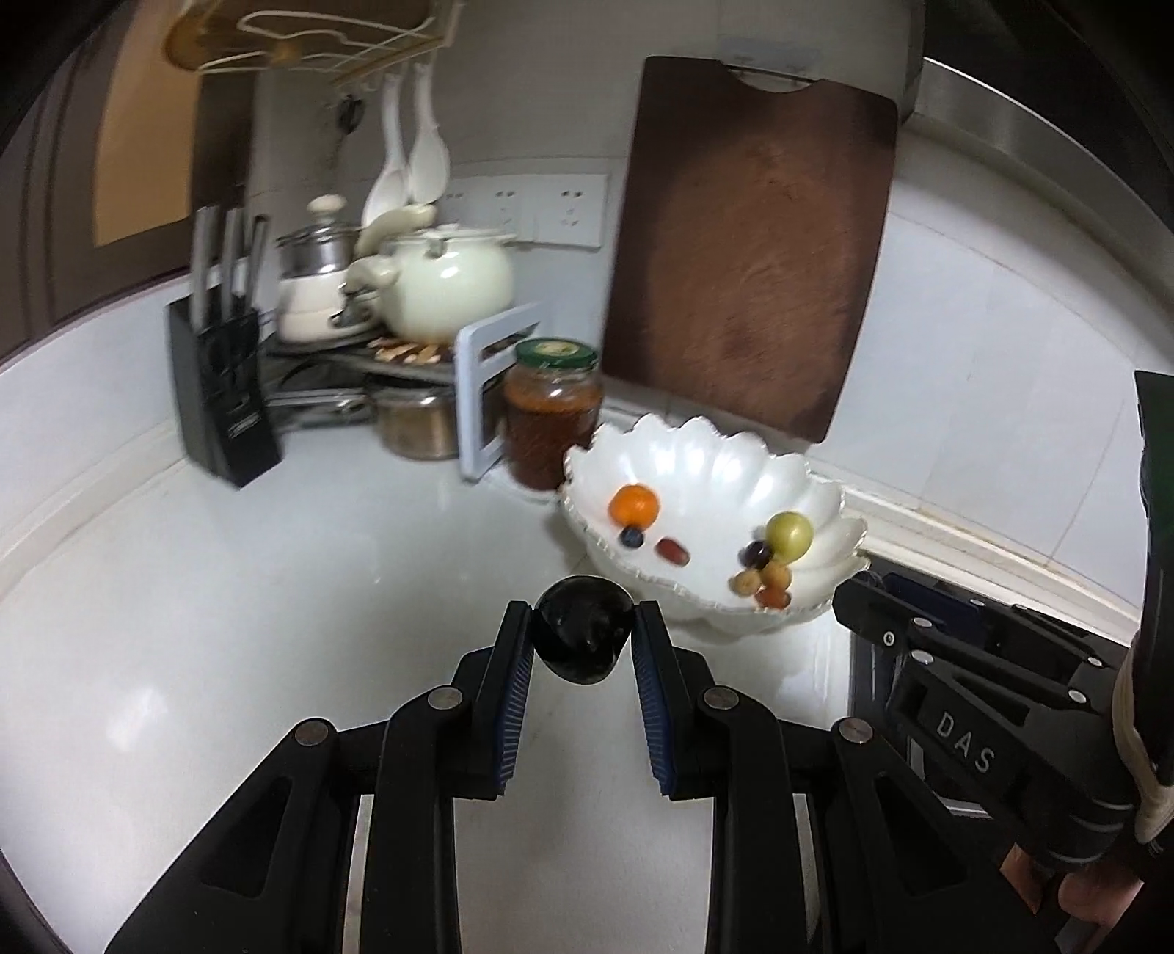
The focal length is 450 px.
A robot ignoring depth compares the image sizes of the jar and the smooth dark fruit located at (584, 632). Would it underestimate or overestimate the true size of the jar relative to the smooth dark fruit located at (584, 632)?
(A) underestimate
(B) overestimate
(A)
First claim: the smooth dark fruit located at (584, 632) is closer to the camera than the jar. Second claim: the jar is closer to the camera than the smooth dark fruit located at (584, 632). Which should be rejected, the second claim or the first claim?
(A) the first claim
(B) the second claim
(B)
